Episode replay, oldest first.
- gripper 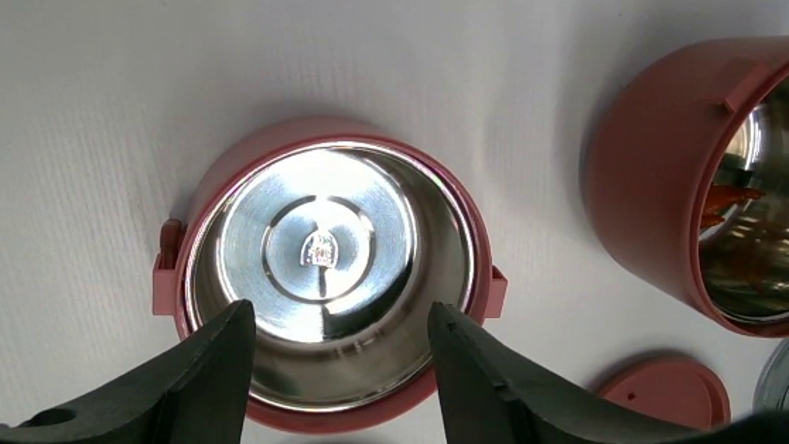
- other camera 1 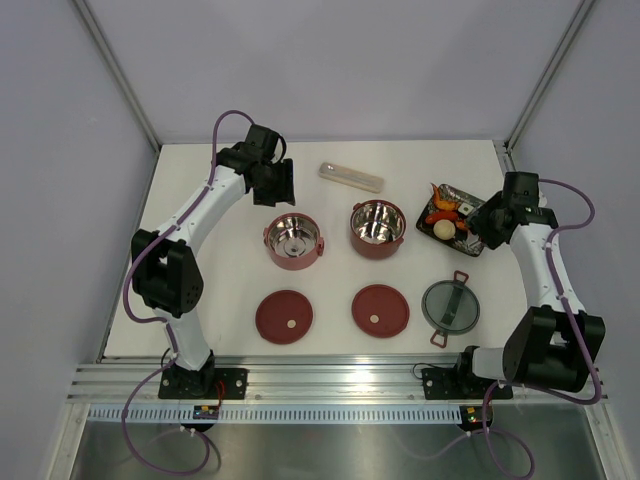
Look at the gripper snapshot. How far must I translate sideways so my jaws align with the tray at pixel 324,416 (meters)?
Left: 0.012 meters

